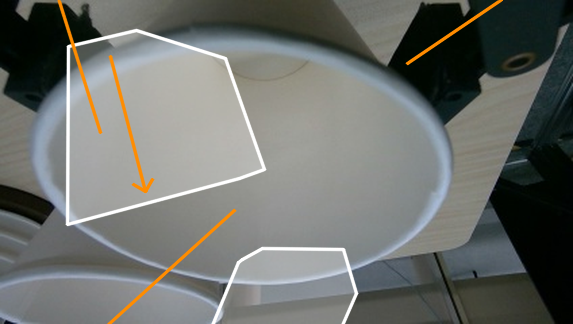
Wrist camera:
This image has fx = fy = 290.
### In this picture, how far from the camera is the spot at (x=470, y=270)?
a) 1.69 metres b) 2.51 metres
b

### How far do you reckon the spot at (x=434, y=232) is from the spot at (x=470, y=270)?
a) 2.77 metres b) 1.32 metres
a

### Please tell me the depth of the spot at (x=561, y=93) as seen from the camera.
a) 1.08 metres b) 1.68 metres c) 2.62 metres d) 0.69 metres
a

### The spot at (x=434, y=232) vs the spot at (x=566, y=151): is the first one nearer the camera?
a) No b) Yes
b

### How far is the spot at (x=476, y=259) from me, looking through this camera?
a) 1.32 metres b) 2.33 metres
b

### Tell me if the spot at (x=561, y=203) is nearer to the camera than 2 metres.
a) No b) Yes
b

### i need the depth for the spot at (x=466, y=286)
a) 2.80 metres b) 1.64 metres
b

